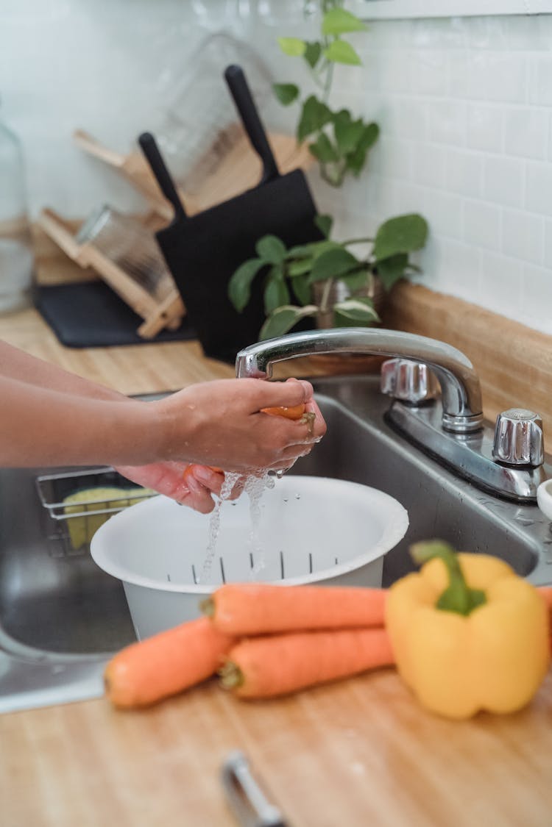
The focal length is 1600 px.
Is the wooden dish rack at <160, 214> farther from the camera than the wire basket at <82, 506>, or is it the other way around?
I'd go with the wooden dish rack.
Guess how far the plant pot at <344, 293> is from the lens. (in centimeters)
It's roughly 174.8cm from the lens.
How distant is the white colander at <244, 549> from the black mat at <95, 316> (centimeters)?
Best guess: 65.3cm.
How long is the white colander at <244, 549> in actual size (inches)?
I'd put the white colander at <244, 549> at 10.9in.
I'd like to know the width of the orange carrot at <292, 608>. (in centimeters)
Around 3.2cm across.
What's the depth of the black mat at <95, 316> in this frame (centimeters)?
Around 203.3cm.
